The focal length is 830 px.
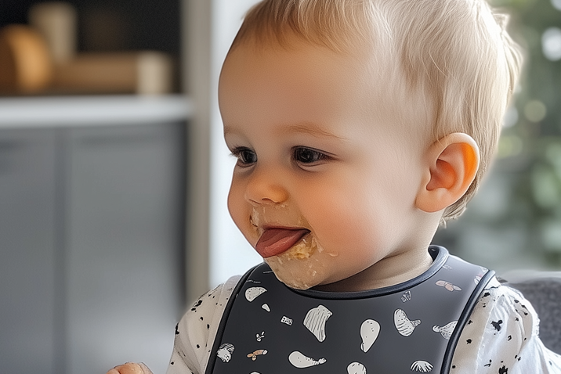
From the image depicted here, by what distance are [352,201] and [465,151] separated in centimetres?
12

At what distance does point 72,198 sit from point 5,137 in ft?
0.89

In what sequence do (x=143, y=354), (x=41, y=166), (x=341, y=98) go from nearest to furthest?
(x=341, y=98) < (x=41, y=166) < (x=143, y=354)

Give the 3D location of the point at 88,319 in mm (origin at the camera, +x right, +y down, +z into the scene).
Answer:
(-559, 386, 2388)

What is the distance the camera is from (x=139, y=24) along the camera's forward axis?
9.13 ft

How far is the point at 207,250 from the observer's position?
2681mm

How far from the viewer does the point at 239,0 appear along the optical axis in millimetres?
2632

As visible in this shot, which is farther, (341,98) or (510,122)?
(510,122)

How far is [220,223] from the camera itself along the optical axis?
2677 mm

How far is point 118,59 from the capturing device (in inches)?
100

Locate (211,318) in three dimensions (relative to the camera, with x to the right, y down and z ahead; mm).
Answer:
(-74, 142, 885)

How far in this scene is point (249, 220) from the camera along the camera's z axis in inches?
30.7

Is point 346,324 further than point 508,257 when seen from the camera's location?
No

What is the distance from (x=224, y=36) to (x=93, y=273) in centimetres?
84

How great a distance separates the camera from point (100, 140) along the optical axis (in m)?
2.37

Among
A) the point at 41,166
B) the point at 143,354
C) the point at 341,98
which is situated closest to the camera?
the point at 341,98

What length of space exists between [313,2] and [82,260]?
1.75 m

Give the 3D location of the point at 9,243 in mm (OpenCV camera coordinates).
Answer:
(-705, 148, 2137)

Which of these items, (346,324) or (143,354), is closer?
(346,324)

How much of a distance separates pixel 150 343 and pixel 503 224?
4.07ft

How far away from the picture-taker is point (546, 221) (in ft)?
9.00

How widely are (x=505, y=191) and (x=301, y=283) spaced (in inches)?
83.7

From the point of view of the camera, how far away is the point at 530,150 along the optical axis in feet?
9.07
